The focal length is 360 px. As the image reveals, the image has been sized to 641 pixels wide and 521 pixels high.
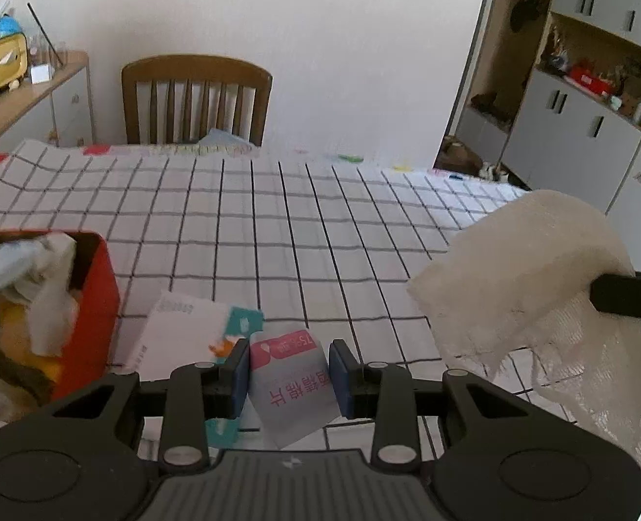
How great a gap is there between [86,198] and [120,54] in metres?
0.804

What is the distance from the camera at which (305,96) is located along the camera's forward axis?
1.111 metres

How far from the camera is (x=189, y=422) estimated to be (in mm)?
70

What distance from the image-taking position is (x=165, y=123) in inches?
39.34

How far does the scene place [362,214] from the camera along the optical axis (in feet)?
1.424

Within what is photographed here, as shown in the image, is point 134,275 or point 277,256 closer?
point 134,275

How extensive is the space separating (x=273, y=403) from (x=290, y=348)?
23 mm

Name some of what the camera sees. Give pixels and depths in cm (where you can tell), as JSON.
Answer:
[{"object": "red box", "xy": [92, 307], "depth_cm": 20.5}, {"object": "teal-edged tissue pack", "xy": [192, 331], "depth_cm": 24.1}, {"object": "small pink-and-white packet", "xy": [292, 387]}]

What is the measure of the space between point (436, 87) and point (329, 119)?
42.5cm

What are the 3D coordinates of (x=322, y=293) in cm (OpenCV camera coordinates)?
(0.2, 3.0, 32.6)

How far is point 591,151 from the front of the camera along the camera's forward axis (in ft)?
5.487

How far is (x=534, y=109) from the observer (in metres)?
2.061

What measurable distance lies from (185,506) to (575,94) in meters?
2.571

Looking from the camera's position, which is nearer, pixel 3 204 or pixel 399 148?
pixel 3 204

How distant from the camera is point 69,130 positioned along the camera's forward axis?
2.518 feet

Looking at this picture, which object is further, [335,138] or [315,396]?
[335,138]

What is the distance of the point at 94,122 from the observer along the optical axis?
0.962m

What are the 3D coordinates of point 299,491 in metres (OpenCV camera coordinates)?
(-0.003, 0.037, 0.051)
